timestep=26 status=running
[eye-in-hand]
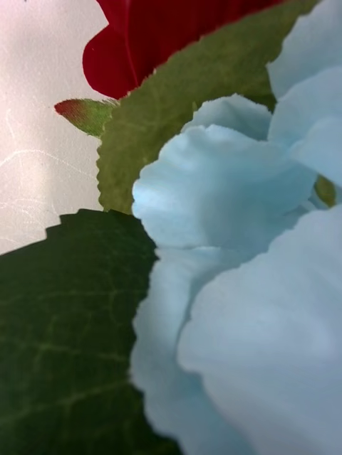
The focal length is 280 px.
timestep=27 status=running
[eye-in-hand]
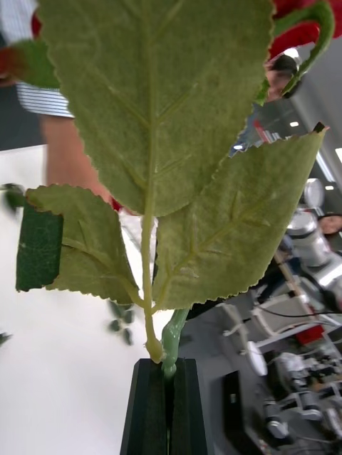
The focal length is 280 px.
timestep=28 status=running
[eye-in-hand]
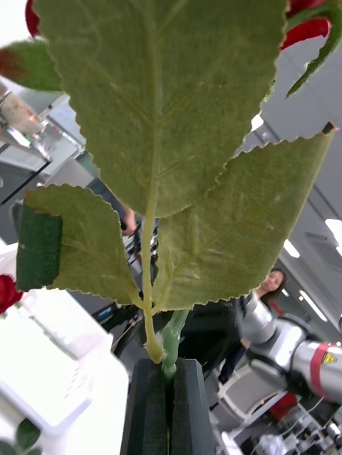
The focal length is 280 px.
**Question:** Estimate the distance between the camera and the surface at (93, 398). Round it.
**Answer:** 54 centimetres

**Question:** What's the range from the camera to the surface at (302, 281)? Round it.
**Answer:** 501 centimetres

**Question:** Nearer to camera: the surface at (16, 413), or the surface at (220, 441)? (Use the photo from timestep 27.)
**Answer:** the surface at (16, 413)

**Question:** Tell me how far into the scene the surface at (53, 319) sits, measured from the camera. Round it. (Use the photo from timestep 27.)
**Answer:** 55 centimetres

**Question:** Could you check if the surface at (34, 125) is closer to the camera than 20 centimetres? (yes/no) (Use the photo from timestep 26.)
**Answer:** yes

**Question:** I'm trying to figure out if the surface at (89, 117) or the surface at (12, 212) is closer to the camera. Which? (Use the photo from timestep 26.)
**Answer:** the surface at (89, 117)

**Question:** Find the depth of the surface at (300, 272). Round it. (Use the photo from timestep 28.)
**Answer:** 504 centimetres

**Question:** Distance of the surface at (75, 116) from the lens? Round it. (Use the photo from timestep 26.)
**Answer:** 7 centimetres

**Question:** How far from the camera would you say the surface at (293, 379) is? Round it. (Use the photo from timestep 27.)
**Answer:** 361 centimetres

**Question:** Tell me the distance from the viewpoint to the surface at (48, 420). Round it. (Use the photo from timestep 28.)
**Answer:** 51 centimetres

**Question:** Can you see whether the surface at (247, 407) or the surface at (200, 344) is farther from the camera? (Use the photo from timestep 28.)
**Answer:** the surface at (247, 407)

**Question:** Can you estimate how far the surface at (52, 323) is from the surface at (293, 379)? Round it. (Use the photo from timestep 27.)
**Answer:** 401 centimetres

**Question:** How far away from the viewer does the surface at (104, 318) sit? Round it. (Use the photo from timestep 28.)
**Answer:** 127 centimetres

